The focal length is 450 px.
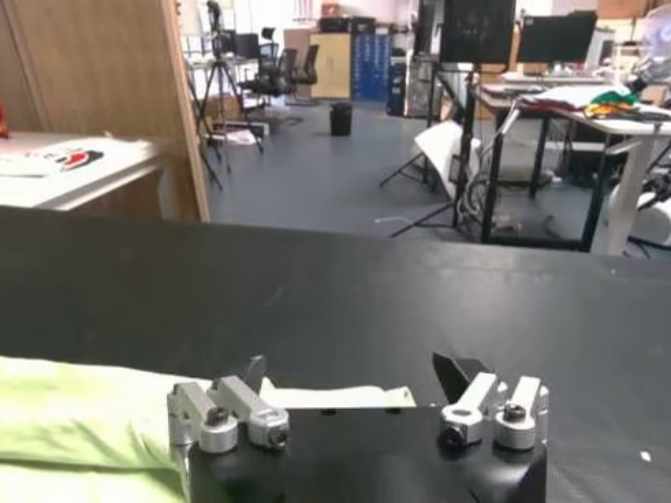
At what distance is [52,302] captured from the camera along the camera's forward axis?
1.540 ft

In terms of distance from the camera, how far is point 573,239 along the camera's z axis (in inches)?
97.87

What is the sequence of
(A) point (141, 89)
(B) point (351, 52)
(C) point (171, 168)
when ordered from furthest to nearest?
(B) point (351, 52)
(A) point (141, 89)
(C) point (171, 168)

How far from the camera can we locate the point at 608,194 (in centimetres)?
318.5

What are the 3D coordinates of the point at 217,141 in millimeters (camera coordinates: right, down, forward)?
(-1231, -1147, 4706)

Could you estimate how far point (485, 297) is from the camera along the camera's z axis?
1.551 ft

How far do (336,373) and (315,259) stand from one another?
0.682 feet

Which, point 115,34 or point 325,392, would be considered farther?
point 115,34

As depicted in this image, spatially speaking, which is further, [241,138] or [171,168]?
[241,138]

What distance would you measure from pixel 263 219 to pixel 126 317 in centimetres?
245.1

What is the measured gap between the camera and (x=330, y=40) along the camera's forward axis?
6462 mm

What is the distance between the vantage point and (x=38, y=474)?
272 mm

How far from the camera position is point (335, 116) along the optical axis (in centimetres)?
513.2

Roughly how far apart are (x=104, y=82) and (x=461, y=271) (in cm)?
137.7

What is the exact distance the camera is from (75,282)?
0.508 meters

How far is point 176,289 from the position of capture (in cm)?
49.4

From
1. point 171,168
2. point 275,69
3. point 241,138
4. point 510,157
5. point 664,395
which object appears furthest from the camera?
point 275,69

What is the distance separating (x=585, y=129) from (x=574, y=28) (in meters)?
0.732

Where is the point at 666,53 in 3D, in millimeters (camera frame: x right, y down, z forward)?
(1748, -1042, 2400)

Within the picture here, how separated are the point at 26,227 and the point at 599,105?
5.332ft

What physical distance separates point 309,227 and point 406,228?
592 millimetres

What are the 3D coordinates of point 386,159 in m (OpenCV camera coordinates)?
(0.458, -0.839, 4.132)

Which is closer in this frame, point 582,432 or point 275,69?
point 582,432
